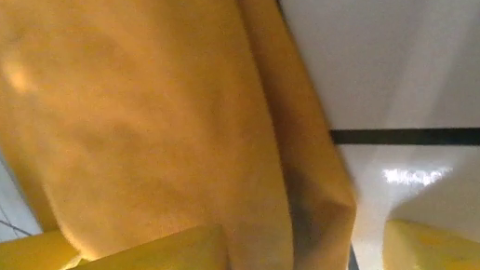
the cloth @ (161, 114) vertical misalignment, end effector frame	2.9 centimeters up
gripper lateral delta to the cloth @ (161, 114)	3.6 centimeters to the left
